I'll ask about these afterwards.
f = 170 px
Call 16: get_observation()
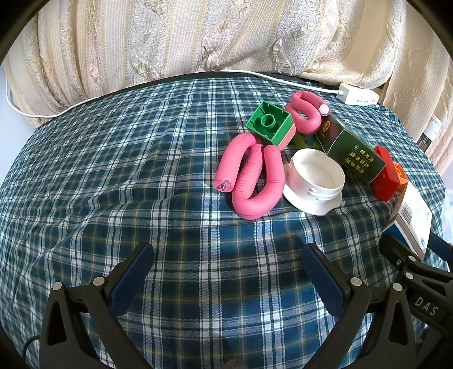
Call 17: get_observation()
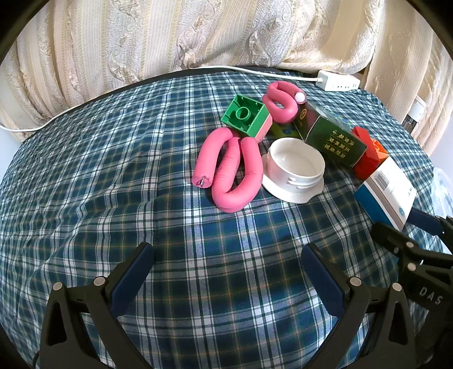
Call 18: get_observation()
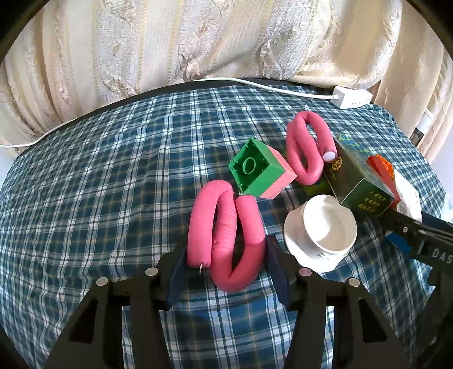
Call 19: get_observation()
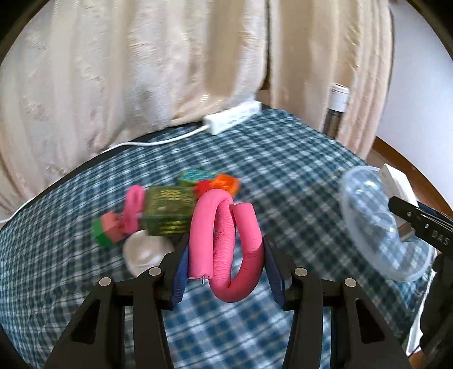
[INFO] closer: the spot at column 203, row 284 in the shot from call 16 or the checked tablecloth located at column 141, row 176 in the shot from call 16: the spot at column 203, row 284 in the shot from call 16
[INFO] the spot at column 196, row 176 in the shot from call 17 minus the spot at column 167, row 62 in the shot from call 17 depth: -7 inches
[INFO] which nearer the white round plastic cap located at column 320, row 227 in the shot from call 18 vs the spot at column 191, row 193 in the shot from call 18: the white round plastic cap located at column 320, row 227 in the shot from call 18
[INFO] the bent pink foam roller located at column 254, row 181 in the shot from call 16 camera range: 5 inches
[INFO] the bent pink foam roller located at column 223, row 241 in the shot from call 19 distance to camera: 4 inches
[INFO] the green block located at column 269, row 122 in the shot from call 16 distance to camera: 6 inches
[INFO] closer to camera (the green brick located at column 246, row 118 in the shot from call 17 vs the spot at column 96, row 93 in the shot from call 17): the green brick located at column 246, row 118 in the shot from call 17
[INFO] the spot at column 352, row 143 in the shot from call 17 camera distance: 5 inches
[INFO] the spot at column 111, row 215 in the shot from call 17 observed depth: 5 inches
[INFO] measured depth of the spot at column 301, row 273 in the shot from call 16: 4 inches
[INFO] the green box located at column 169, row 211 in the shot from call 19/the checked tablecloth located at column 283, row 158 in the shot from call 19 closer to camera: the green box
